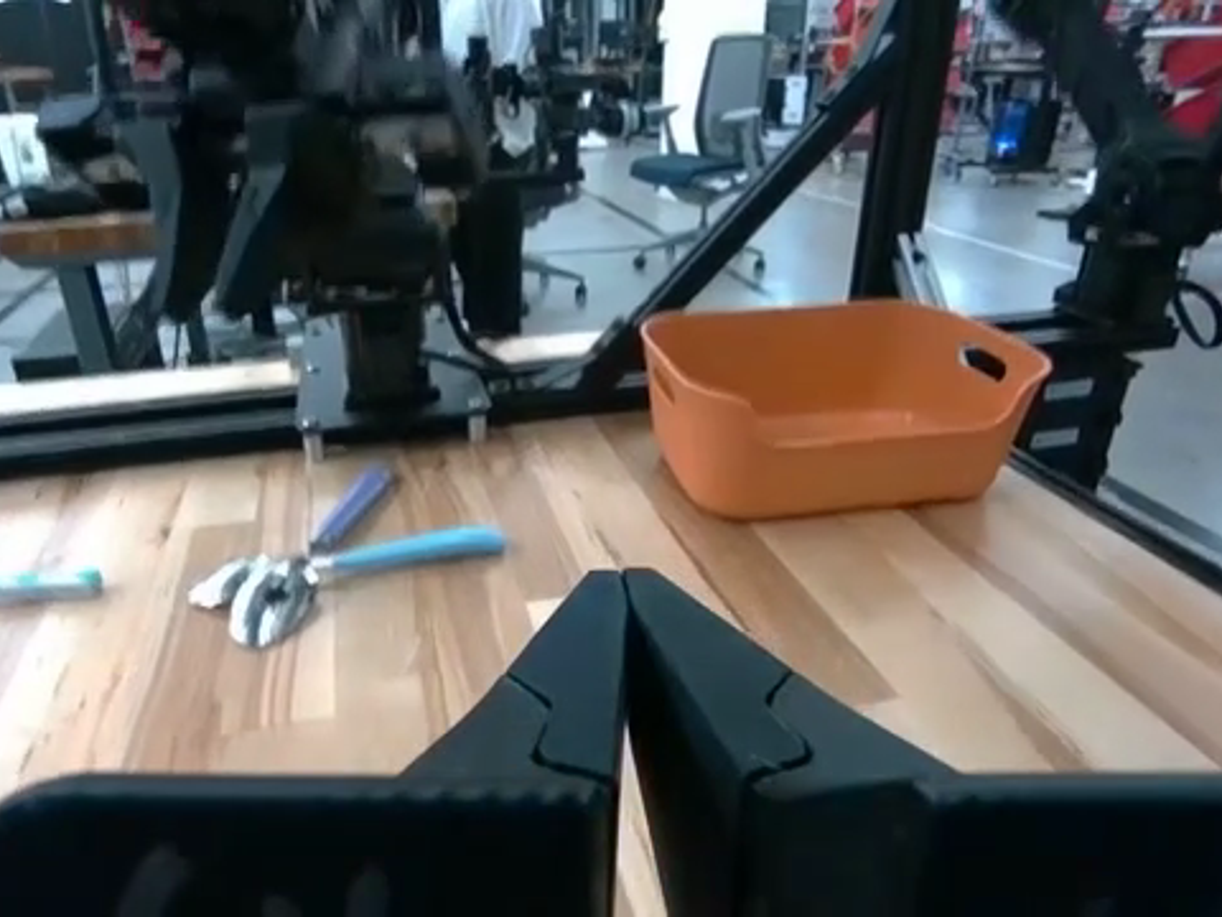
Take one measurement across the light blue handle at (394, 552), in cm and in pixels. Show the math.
True span ~ 8.8 cm
Opposite edges: (329, 562), (503, 536)
Apparent span = sqrt((503 - 329)**2 + (562 - 536)**2) = 176 px
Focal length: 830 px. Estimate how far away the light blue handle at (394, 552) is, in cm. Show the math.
Depth = focal length * true span / apparent span = 830 * 8.8 / 176 = 41.5 cm
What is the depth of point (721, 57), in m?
3.759
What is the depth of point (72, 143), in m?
0.336
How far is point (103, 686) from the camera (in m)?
0.345
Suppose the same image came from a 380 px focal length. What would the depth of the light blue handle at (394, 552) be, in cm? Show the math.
Depth = focal length * true span / apparent span = 380 * 8.8 / 176 = 19.0 cm
